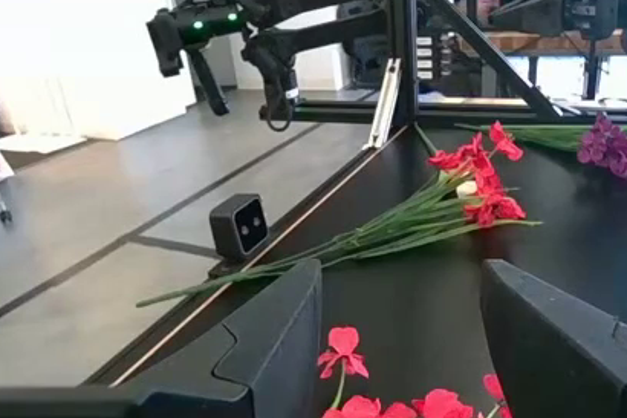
the red bloom at [343, 336] left/right of gripper	Left.
forward distance from fingertips along the tool axis to the red bloom at [343, 336]	150 millimetres.
Image up/down needed from the gripper's centerline for the red bloom at [343, 336]	Down.
